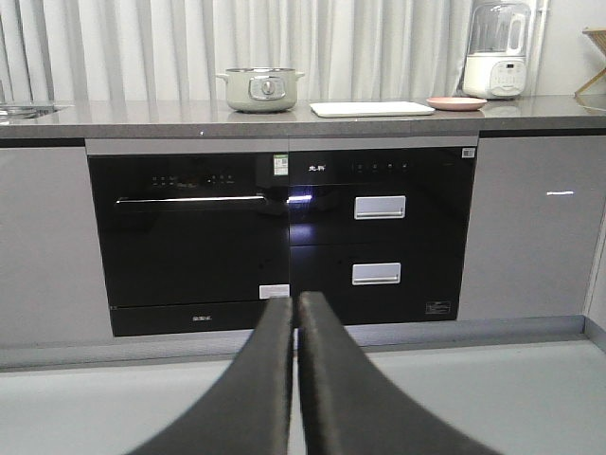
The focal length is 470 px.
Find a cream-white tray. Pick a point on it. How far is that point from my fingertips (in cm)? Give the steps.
Where the fingertips would meet: at (292, 325), depth ≈ 12.0 cm
Cream-white tray: at (371, 108), depth ≈ 159.2 cm
Forward = object depth - fingertip depth = 159.2 - 12.0 = 147.2 cm
Right of the fingertips ≈ 27.3 cm
Down from the fingertips ≈ -36.9 cm
Distance = sqrt(forward^2 + right^2 + down^2) = sqrt(147.2^2 + 27.3^2 + (-36.9)^2) = 154.2 cm
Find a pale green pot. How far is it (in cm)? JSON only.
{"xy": [261, 89], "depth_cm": 149.9}
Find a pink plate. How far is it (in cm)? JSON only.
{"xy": [455, 102], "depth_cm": 158.8}
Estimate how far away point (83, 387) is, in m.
1.516
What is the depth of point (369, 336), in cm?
167.9
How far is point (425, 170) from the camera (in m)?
1.477
